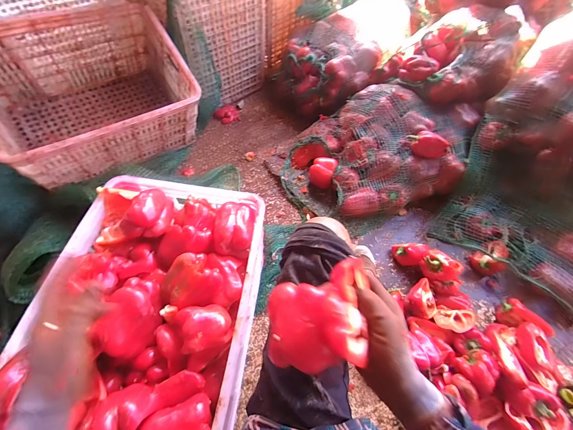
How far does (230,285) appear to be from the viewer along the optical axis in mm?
512

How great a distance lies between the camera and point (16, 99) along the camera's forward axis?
865 mm

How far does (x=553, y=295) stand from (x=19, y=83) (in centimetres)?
170.3

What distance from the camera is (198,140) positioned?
3.594 ft

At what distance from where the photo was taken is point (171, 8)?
0.821 metres

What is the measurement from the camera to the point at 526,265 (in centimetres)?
79.8

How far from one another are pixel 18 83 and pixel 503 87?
1.468 m

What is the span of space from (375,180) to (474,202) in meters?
0.321

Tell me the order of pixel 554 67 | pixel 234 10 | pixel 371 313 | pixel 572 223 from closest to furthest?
pixel 371 313 → pixel 554 67 → pixel 572 223 → pixel 234 10

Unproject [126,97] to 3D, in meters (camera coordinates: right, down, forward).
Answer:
(-0.602, -0.440, 1.024)

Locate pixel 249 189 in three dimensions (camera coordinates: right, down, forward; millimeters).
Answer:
(-133, -93, 996)

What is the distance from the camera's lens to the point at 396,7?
1160 mm

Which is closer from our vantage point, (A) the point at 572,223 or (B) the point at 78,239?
(B) the point at 78,239

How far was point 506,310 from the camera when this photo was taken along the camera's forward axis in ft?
2.561

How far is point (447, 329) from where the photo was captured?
702 mm

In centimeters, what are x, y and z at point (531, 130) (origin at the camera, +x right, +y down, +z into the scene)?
(67.5, -23.3, 75.2)

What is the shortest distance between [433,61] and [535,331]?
0.833 m

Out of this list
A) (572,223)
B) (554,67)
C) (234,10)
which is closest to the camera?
(554,67)

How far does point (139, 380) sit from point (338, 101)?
1.023 meters

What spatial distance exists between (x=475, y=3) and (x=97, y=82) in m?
1.301

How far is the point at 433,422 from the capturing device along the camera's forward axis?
0.273 meters

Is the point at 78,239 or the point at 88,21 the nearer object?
the point at 78,239

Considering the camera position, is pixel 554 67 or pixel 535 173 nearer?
pixel 554 67
